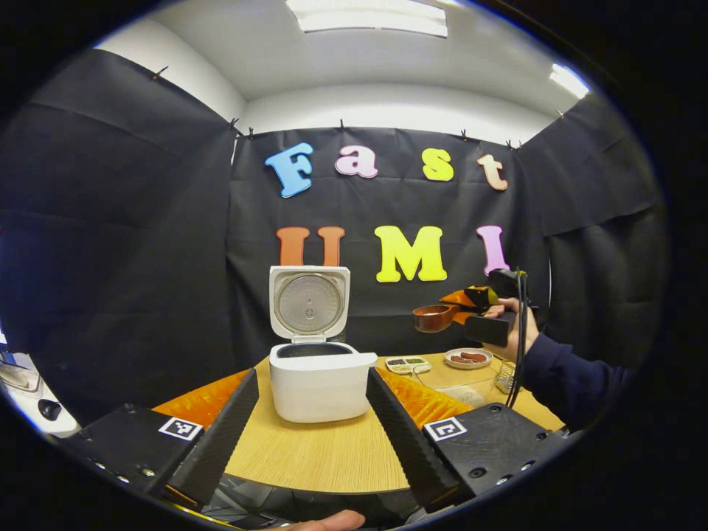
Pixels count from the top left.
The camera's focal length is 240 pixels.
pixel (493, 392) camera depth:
491 millimetres
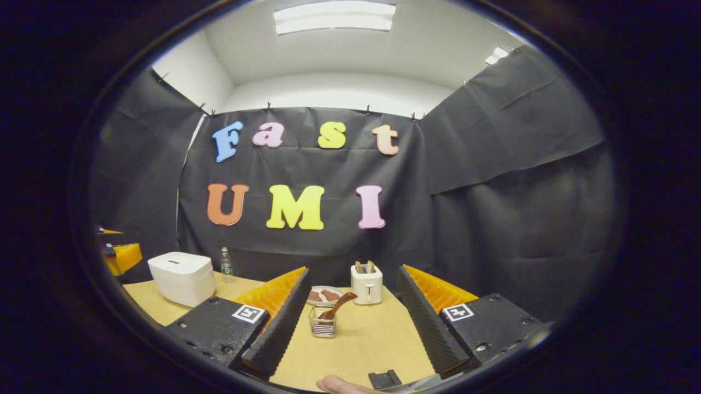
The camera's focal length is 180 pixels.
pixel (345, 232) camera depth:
1036 millimetres
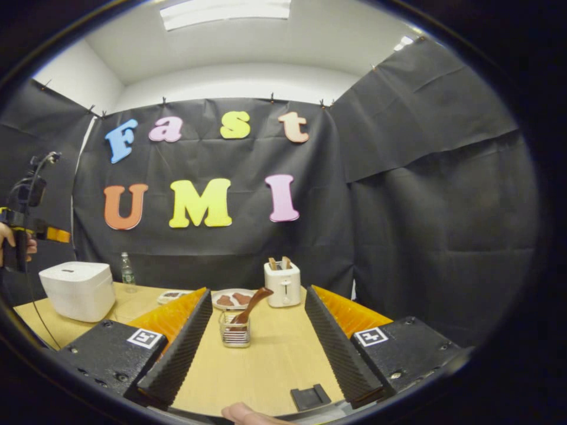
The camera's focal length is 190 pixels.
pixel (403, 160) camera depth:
743 millimetres
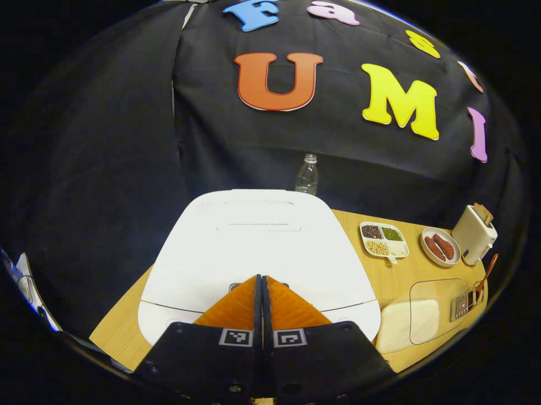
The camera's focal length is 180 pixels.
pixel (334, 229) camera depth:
233 millimetres
